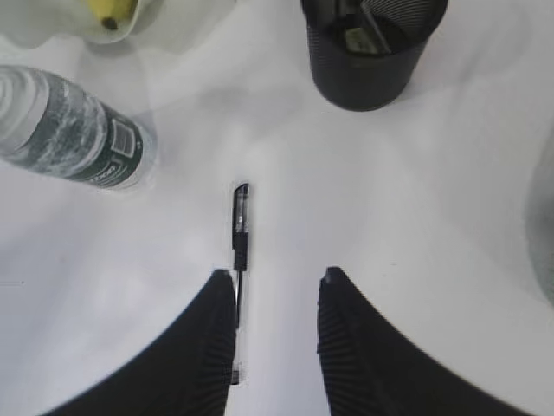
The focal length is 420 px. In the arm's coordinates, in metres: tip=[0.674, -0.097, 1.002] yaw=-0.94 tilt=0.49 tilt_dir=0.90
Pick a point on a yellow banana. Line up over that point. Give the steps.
Yellow banana: pixel (110, 13)
Spot straight below the gripper: (307, 236)
Gap right in the picture ≈ -0.147 m
Gap up in the picture ≈ 0.169 m
Picture right, in the arm's axes = (cos(yaw), sin(yaw)) = (cos(-0.94), sin(-0.94)) = (0.590, -0.808)
Picture up, in the arm's axes = (-sin(yaw), cos(yaw)) = (0.808, 0.590)
Move = gap right × picture right + gap up × picture up = -0.147 × (0.590, -0.808) + 0.169 × (0.808, 0.590) = (0.050, 0.218) m
New position = tip + move = (0.674, -0.097) + (0.050, 0.218) = (0.724, 0.121) m
Distance to move = √(0.050² + 0.218²) = 0.224 m
Lined up to begin with (within 0.02 m)? 0.224 ≥ 0.02, so no
